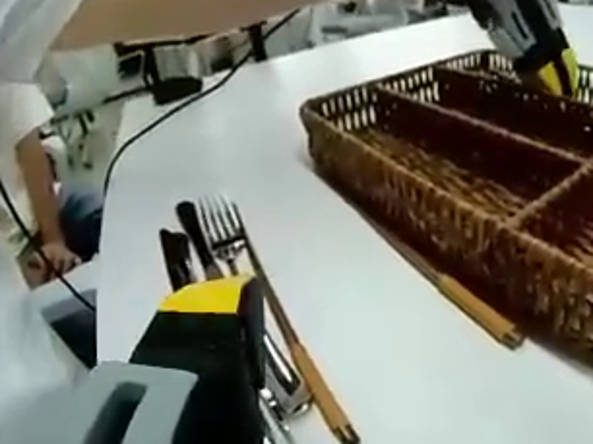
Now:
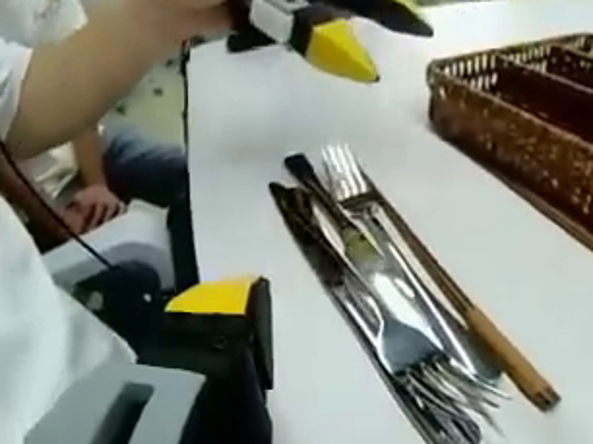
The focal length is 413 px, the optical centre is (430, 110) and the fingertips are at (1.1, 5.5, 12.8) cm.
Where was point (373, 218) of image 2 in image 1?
[236, 260]
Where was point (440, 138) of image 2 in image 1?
[317, 176]
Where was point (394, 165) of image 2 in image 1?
[267, 206]
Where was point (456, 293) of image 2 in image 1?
[287, 331]
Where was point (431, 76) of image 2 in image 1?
[303, 116]
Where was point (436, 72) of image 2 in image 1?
[307, 112]
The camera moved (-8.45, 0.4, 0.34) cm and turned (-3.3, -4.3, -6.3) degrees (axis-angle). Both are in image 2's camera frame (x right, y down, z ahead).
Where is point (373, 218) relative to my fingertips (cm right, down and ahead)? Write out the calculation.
In image 1: (236, 260)
Lens distortion: too large to triangulate
Depth: about 25.1 cm
Right of the camera = (x - centre x) * depth / focal length = (373 - 430) * 25.1 / 413 = -3.5 cm
Down from the camera = (y - centre y) * depth / focal length = (218 - 110) * 25.1 / 413 = 6.6 cm
From the fingertips = (right, down, depth) - fingertips = (-3.5, 6.6, 25.1) - (1.1, 5.5, 12.8) = (-4.6, 1.1, 12.3) cm
Would the fingertips close on that exact spot? no
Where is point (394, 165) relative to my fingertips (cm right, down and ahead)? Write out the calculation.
In image 1: (267, 206)
Lens distortion: too large to triangulate
Depth: about 31.2 cm
Right of the camera = (x - centre x) * depth / focal length = (394 - 430) * 31.2 / 413 = -2.7 cm
Down from the camera = (y - centre y) * depth / focal length = (165 - 110) * 31.2 / 413 = 4.2 cm
From the fingertips = (right, down, depth) - fingertips = (-2.7, 4.2, 31.2) - (1.1, 5.5, 12.8) = (-3.8, -1.3, 18.4) cm
Would the fingertips close on that exact spot? no
